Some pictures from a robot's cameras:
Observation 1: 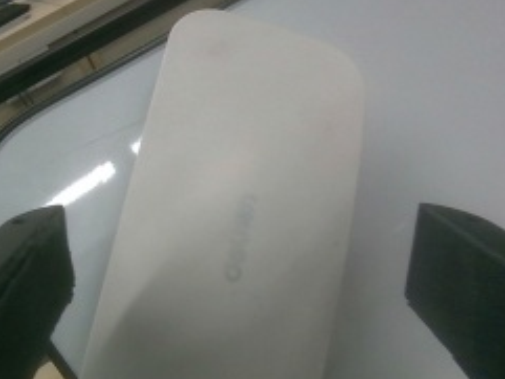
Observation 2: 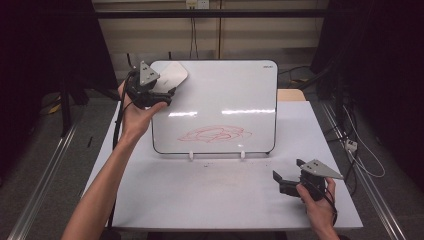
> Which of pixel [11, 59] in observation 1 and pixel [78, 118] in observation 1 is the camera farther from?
Pixel [11, 59] in observation 1.
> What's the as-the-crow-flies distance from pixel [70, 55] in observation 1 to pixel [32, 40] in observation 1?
9.2 inches.
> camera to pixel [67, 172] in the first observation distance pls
5.1 inches.
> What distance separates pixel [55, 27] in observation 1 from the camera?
43.7 inches.
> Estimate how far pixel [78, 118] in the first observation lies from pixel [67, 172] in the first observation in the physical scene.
0.7 inches.
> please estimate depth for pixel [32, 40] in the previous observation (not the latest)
42.8 inches.
